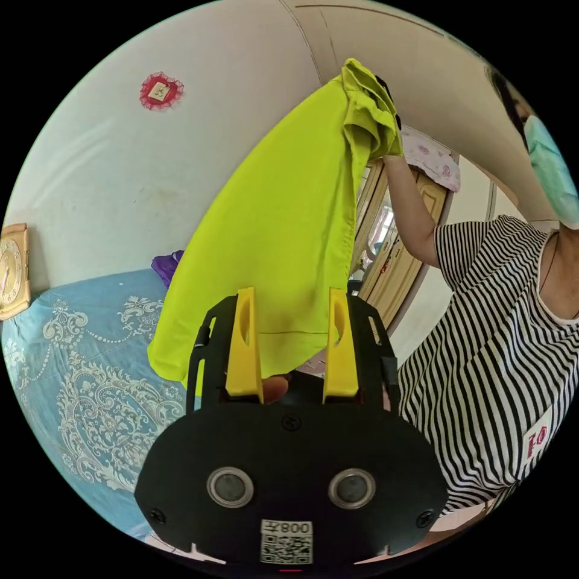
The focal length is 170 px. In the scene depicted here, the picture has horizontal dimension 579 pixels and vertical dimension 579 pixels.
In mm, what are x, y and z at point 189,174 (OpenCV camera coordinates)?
(-767, -907, 931)

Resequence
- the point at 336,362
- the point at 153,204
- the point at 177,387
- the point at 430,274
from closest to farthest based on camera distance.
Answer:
the point at 336,362, the point at 177,387, the point at 153,204, the point at 430,274

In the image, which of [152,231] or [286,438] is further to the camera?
[152,231]

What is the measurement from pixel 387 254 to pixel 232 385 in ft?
6.387

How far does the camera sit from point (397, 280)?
5.573ft

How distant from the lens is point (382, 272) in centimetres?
171.8

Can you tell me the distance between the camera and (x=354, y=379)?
2.59 inches

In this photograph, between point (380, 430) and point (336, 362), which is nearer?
point (380, 430)

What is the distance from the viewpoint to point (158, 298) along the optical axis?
0.792m

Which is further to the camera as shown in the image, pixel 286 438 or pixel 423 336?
pixel 423 336

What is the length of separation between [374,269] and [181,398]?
1935mm

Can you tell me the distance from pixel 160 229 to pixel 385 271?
2132 millimetres

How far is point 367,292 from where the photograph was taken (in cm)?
183.5

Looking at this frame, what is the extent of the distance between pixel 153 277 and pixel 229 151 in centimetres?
120.5

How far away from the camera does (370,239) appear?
5.376 feet

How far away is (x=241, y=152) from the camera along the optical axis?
46.93 inches

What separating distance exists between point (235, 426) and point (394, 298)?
2111mm

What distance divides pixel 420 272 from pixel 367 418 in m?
2.062

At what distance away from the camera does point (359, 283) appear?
187.6 centimetres

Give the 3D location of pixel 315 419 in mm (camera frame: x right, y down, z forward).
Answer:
(8, 42, 48)

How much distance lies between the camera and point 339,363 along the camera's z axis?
0.237 feet

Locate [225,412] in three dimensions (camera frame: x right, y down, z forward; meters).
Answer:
(-0.023, 0.041, 0.048)

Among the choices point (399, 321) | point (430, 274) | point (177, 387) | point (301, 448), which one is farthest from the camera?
point (399, 321)
